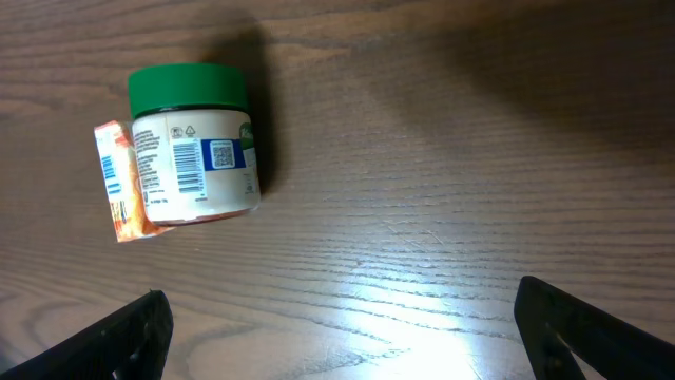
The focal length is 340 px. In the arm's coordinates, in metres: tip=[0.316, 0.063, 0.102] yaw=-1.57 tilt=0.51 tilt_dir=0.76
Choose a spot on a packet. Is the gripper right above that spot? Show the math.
Packet: pixel (134, 227)
Where the gripper would land: (406, 235)
Gap right in the image ≈ -0.158 m
Gap up in the image ≈ 0.002 m
Image right, in the arm's axes = (cos(yaw), sin(yaw)) = (cos(-1.57), sin(-1.57)) = (0.001, -1.000)
Image up, in the arm's axes = (-sin(yaw), cos(yaw)) = (1.000, 0.001)
Move = gap right × image right + gap up × image up = -0.158 × (0.001, -1.000) + 0.002 × (1.000, 0.001) = (0.002, 0.158) m
New position = tip + move = (0.316, 0.063) + (0.002, 0.158) = (0.318, 0.221) m
Distance to move = √(0.002² + 0.158²) = 0.158 m
Lined up (within 0.02 m)? 0.158 ≥ 0.02, so no
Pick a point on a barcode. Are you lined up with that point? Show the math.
Barcode: pixel (186, 149)
Where the gripper would land: (406, 235)
Gap right in the image ≈ -0.103 m
Gap up in the image ≈ 0.049 m
Image right, in the arm's axes = (cos(yaw), sin(yaw)) = (cos(-1.57), sin(-1.57)) = (0.001, -1.000)
Image up, in the arm's axes = (-sin(yaw), cos(yaw)) = (1.000, 0.001)
Move = gap right × image right + gap up × image up = -0.103 × (0.001, -1.000) + 0.049 × (1.000, 0.001) = (0.049, 0.103) m
New position = tip + move = (0.316, 0.063) + (0.049, 0.103) = (0.365, 0.166) m
Distance to move = √(0.049² + 0.103²) = 0.114 m
Lined up (within 0.02 m)? 0.114 ≥ 0.02, so no
